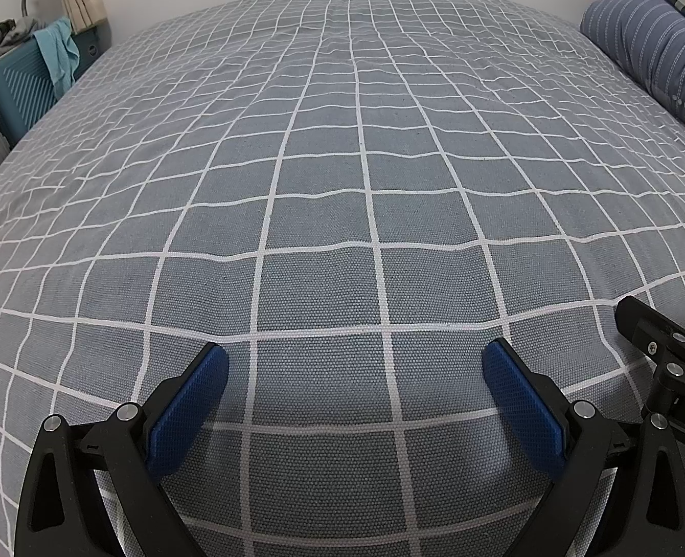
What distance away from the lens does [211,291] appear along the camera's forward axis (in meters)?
0.12

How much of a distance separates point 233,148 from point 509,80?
32.1cm

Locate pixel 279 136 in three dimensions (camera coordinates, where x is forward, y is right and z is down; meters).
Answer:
(0.195, -0.042, -0.094)

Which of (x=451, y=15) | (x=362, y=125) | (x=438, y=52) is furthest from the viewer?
(x=451, y=15)

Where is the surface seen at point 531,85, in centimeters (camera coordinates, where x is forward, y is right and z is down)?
(28.9, 23.2, -23.6)

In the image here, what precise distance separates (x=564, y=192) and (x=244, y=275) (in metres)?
0.18

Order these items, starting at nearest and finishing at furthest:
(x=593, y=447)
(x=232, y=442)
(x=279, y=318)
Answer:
(x=593, y=447) → (x=232, y=442) → (x=279, y=318)

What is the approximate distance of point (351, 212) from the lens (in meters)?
0.14

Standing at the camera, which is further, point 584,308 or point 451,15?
point 451,15

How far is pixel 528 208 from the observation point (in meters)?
0.14

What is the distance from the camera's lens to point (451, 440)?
3.44 inches

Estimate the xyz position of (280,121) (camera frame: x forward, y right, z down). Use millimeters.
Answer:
(211, -46, -115)

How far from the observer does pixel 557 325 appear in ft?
0.35

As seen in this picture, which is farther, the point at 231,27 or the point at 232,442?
the point at 231,27

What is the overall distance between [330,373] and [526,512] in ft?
0.27

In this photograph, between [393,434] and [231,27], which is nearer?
[393,434]

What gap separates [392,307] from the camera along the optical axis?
0.378ft

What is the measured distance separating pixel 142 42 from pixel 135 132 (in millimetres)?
649

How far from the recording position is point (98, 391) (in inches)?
3.82

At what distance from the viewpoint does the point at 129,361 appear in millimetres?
105

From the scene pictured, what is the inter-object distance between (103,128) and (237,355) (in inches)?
15.30

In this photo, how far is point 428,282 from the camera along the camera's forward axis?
120 mm

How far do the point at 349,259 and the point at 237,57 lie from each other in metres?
0.44
